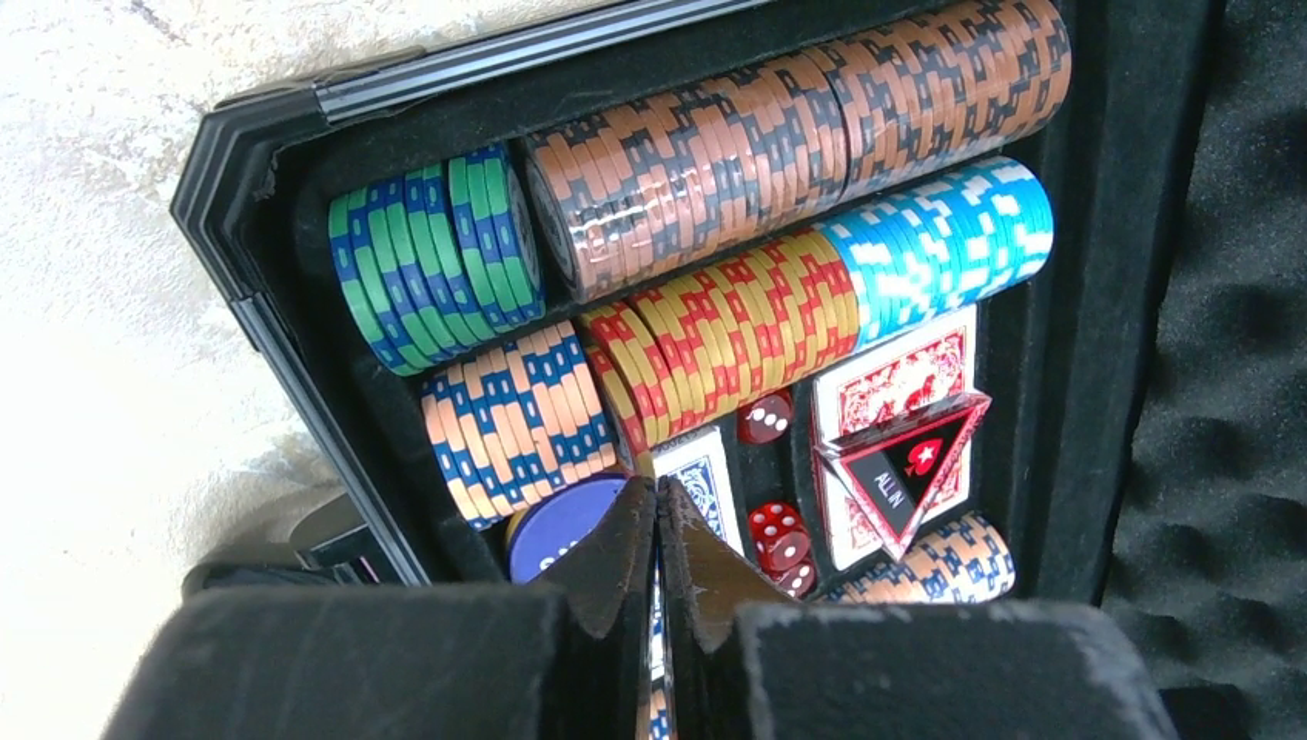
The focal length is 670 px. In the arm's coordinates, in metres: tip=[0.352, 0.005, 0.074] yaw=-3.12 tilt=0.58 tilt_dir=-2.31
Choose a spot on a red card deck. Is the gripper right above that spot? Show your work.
Red card deck: at (887, 380)
Where the gripper would land: (630, 462)
Offset right in the image ≈ 0.100 m
Offset up in the image ≈ -0.005 m, ignoring height (the point only appears above the landing spot because of the viewpoint)
Image right, in the arm's axes = (cos(yaw), sin(yaw)) = (cos(-3.12), sin(-3.12)) = (-1.000, -0.022)
Image up, in the arm's axes = (-sin(yaw), cos(yaw)) = (0.022, -1.000)
Move = offset right · image right + offset up · image up = 0.100 · (-1.000, -0.022) + (-0.005) · (0.022, -1.000) = (-0.100, 0.003) m
New position = tip + move = (0.352, 0.005) + (-0.100, 0.003) = (0.252, 0.008) m
Length of the move = √((-0.100)² + 0.003²) = 0.100 m
Lined up (within 0.02 m)? 0.100 ≥ 0.02, so no
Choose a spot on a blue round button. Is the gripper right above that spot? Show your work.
Blue round button: at (558, 524)
Where the gripper would land: (630, 462)
Offset right in the image ≈ -0.015 m
Offset up in the image ≈ -0.023 m
Image right, in the arm's axes = (cos(yaw), sin(yaw)) = (cos(-3.12), sin(-3.12)) = (-1.000, -0.022)
Image up, in the arm's axes = (-sin(yaw), cos(yaw)) = (0.022, -1.000)
Move = offset right · image right + offset up · image up = -0.015 · (-1.000, -0.022) + (-0.023) · (0.022, -1.000) = (0.014, 0.023) m
New position = tip + move = (0.352, 0.005) + (0.014, 0.023) = (0.366, 0.028) m
Length of the move = √(0.014² + 0.023²) = 0.027 m
Lined up (within 0.02 m)? 0.027 ≥ 0.02, so no
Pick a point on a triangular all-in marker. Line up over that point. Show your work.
Triangular all-in marker: at (905, 461)
Where the gripper would land: (630, 462)
Offset right in the image ≈ 0.107 m
Offset up in the image ≈ -0.034 m
Image right, in the arm's axes = (cos(yaw), sin(yaw)) = (cos(-3.12), sin(-3.12)) = (-1.000, -0.022)
Image up, in the arm's axes = (-sin(yaw), cos(yaw)) = (0.022, -1.000)
Move = offset right · image right + offset up · image up = 0.107 · (-1.000, -0.022) + (-0.034) · (0.022, -1.000) = (-0.108, 0.032) m
New position = tip + move = (0.352, 0.005) + (-0.108, 0.032) = (0.244, 0.037) m
Length of the move = √((-0.108)² + 0.032²) = 0.113 m
Lined up before the move (within 0.02 m)? 0.113 ≥ 0.02, so no
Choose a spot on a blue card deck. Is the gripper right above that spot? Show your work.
Blue card deck: at (712, 483)
Where the gripper would land: (630, 462)
Offset right in the image ≈ 0.035 m
Offset up in the image ≈ -0.028 m
Image right, in the arm's axes = (cos(yaw), sin(yaw)) = (cos(-3.12), sin(-3.12)) = (-1.000, -0.022)
Image up, in the arm's axes = (-sin(yaw), cos(yaw)) = (0.022, -1.000)
Move = offset right · image right + offset up · image up = 0.035 · (-1.000, -0.022) + (-0.028) · (0.022, -1.000) = (-0.036, 0.027) m
New position = tip + move = (0.352, 0.005) + (-0.036, 0.027) = (0.316, 0.032) m
Length of the move = √((-0.036)² + 0.027²) = 0.045 m
Lined up (within 0.02 m)? 0.045 ≥ 0.02, so no
